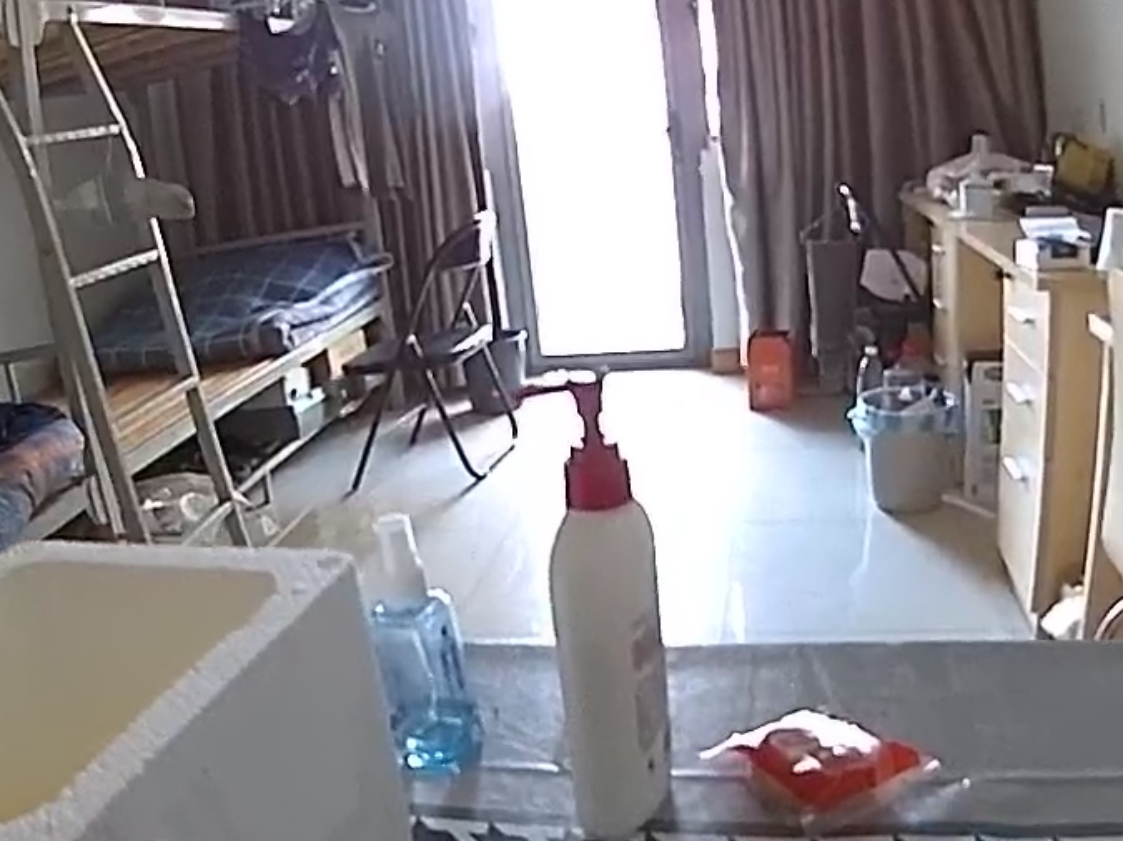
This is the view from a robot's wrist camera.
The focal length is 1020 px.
The horizontal direction the white pump bottle at <608, 625> must move in the image to reach the red packet is right.
Compared with the white foam box at <97, 825>, the blue-liquid bottle at <421, 659> sits to the right in the photo.
Vertical direction in the photo, the white foam box at <97, 825> to the white pump bottle at <608, 625>: up.
